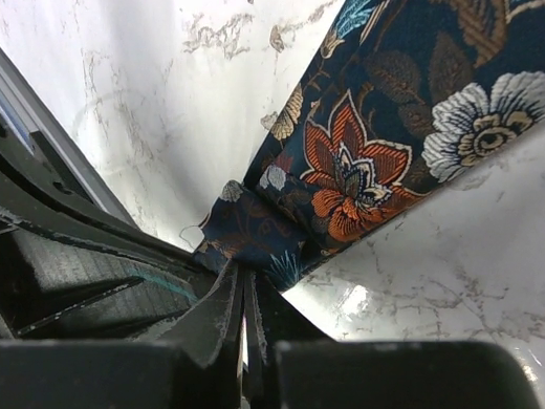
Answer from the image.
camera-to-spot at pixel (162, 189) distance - 21.1 centimeters.
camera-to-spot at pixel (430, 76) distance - 7.2 centimeters.
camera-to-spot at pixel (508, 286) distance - 9.1 centimeters.
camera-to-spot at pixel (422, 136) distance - 7.7 centimeters.
